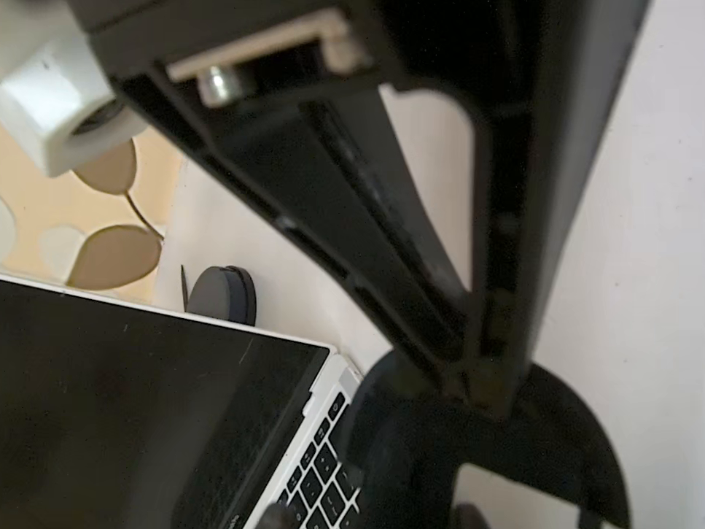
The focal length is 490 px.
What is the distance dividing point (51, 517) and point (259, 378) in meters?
0.13

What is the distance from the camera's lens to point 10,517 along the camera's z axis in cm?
26.4

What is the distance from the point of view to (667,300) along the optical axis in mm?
181

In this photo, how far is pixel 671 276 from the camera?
0.18 m

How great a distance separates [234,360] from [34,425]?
0.319ft

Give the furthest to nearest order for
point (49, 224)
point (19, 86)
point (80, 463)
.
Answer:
point (49, 224), point (80, 463), point (19, 86)

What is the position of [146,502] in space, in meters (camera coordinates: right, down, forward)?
(-0.124, 0.134, 0.308)

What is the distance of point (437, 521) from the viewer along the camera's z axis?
97mm

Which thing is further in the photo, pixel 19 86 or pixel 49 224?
pixel 49 224

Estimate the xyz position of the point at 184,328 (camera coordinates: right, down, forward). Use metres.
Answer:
(-0.087, 0.031, 0.261)

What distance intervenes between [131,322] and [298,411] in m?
0.12

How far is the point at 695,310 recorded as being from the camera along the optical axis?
6.85 inches

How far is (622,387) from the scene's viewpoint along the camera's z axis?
0.626 feet

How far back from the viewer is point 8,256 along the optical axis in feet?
1.65

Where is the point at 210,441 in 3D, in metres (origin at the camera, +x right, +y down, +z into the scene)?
(-0.087, 0.101, 0.310)

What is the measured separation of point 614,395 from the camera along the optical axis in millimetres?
193

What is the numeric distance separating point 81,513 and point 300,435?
0.13 meters

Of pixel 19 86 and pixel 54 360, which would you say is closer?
pixel 19 86

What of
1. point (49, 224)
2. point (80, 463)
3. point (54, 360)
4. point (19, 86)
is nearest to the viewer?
point (19, 86)

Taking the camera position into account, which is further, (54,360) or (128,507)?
(128,507)

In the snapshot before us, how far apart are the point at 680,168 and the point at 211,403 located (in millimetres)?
262

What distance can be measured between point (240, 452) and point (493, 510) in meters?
0.17

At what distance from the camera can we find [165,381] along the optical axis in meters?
0.27
